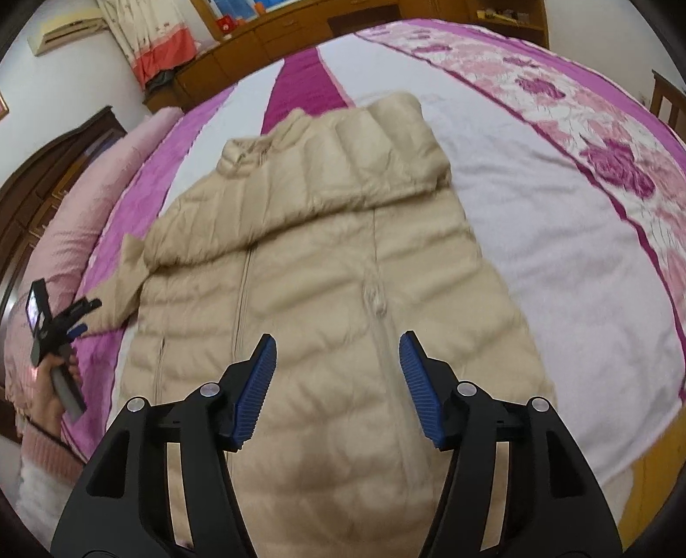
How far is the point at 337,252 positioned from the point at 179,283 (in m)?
0.216

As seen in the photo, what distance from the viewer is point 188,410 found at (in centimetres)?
6.1

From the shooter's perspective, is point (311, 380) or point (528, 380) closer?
point (528, 380)

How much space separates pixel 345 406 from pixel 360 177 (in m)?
0.190

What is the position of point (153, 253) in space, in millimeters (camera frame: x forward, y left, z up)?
(296, 259, 34)

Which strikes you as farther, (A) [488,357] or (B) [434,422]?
(A) [488,357]

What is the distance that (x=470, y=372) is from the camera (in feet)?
0.425

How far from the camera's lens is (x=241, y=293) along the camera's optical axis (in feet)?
0.783

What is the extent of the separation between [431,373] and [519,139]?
30.4 centimetres

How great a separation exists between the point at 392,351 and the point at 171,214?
1.188ft

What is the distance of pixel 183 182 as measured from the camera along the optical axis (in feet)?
1.632

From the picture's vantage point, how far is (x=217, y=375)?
0.646 ft

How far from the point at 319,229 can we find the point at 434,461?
205 mm

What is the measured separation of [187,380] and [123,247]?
0.962 ft

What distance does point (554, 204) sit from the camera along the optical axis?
18.3 cm

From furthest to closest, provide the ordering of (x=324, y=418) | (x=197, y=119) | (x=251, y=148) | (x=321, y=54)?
(x=197, y=119)
(x=321, y=54)
(x=251, y=148)
(x=324, y=418)

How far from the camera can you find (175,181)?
0.525m

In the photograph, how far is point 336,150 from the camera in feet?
0.848

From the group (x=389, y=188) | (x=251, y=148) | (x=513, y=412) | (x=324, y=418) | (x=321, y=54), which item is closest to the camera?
(x=513, y=412)

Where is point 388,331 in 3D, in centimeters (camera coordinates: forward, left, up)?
(16.5, -2.9, -3.3)

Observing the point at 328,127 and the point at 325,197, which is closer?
the point at 325,197

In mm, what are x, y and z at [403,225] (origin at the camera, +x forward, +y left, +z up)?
(211, -49, 43)

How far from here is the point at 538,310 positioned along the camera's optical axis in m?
0.154
